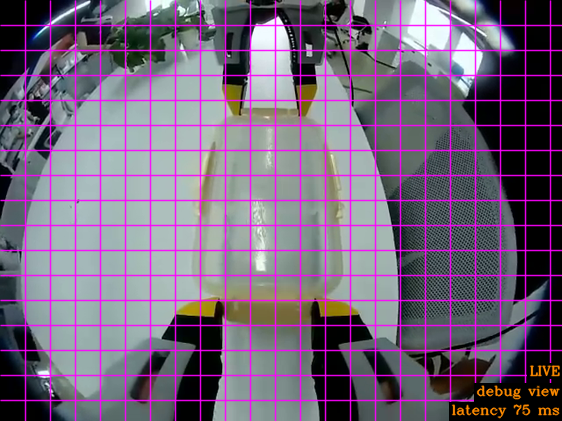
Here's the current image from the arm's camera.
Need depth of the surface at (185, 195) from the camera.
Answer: ~0.237 meters.
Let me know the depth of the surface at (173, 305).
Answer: ~0.183 meters.
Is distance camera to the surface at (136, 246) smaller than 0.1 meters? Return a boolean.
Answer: False
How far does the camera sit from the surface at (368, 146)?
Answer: ~0.275 meters.
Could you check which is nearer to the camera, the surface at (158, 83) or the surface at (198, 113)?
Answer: The surface at (198, 113).
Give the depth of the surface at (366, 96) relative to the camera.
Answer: ~0.291 meters.
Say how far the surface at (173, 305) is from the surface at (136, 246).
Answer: ~0.101 meters.
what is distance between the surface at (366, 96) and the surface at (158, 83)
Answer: ~0.577 meters.
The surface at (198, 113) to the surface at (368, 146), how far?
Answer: ~0.321 meters.
